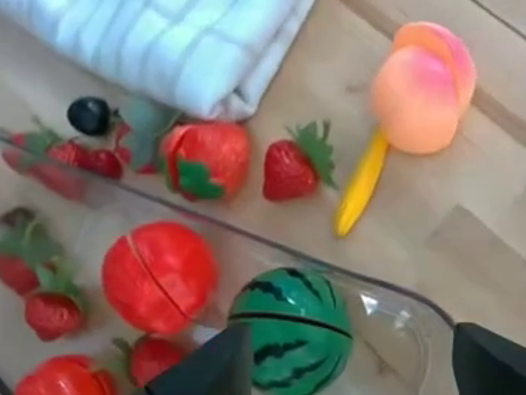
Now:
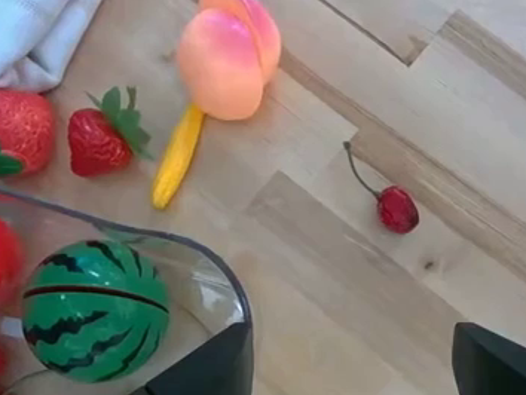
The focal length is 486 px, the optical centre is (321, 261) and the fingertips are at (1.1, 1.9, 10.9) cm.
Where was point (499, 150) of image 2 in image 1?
out of view
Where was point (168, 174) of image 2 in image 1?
[353, 204]
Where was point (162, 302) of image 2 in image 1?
[349, 330]
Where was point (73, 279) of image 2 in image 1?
[279, 308]
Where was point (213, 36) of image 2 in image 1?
[411, 75]
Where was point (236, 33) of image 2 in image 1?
[436, 73]
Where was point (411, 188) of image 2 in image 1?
out of view
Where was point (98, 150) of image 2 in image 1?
[293, 181]
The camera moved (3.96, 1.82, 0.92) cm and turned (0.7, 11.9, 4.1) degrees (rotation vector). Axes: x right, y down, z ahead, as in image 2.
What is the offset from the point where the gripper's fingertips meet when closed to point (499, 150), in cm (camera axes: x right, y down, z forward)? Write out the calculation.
Same point in image 1: out of view, so can't triangulate
Depth by eye ~ 25.7 cm
Right of the camera = (x - centre x) * depth / focal length = (499 - 321) * 25.7 / 486 = 9.4 cm
Down from the camera = (y - centre y) * depth / focal length = (150 - 261) * 25.7 / 486 = -5.9 cm
From the fingertips = (right, down, depth) - fingertips = (9.4, -5.9, 25.7) - (1.1, 1.9, 10.9) = (8.3, -7.8, 14.8) cm
Between the fingers? no
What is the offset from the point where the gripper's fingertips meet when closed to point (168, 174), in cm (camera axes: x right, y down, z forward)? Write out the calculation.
Same point in image 1: (353, 204)
Lens distortion: small
Corrected for the turn = (353, 204) rotated by (-0.7, -11.9, -4.1) degrees = (248, 211)
Parallax in x = 248 - 168 = 80 px
Pixels from centre = 248 - 321 = -73 px
Depth = (focal length * move right - pixels from centre * move ahead) / parallax = (486 * 3.96 - (-73) * 0.92) / 80 = (1924.56 - (-67.16)) / 80 = 1991.72 / 80 = 24.9 cm
Right of the camera = (x - centre x) * depth / focal length = (168 - 321) * 24.9 / 486 = -7.8 cm
Down from the camera = (y - centre y) * depth / focal length = (174 - 261) * 24.9 / 486 = -4.5 cm
From the fingertips = (right, down, depth) - fingertips = (-7.8, -4.5, 24.9) - (1.1, 1.9, 10.9) = (-8.9, -6.4, 14.0) cm
Between the fingers? no
